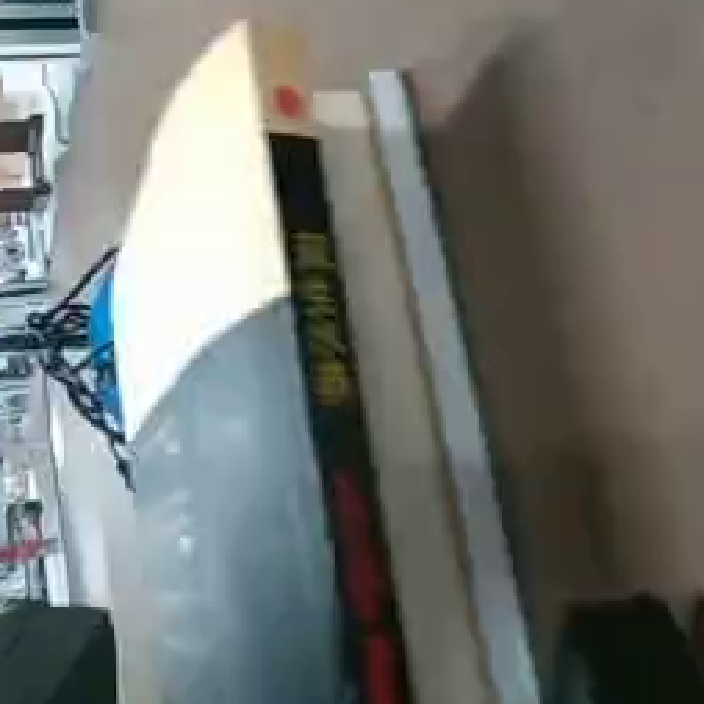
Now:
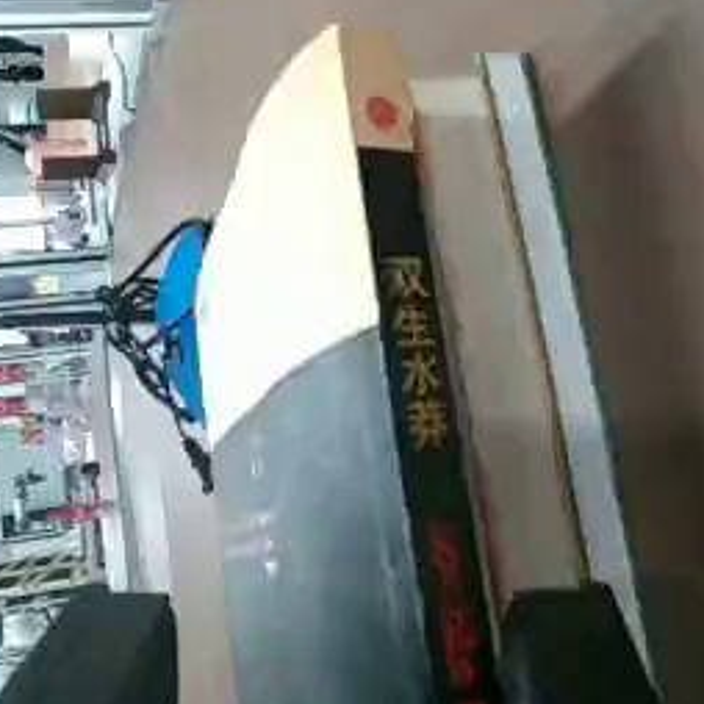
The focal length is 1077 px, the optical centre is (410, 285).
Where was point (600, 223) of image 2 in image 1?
[465, 220]
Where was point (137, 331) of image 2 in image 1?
[68, 355]
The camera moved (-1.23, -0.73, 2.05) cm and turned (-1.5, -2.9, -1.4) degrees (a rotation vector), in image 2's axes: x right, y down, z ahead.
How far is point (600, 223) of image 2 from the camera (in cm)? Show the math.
Same point in image 1: (465, 220)
Lens distortion: small
Corrected for the turn = (465, 220) rotated by (1.5, 2.9, 1.4) degrees = (522, 193)
Parallax in x = 522 - 600 = -78 px
Pixels from centre = 522 - 410 = 112 px
Depth = (focal length * move right - pixels from centre * move ahead) / parallax = (1077 * (-1.23) - 112 * 2.05) / (-78) = (-1324.71 - 229.6) / (-78) = -1554.31 / (-78) = 19.9 cm
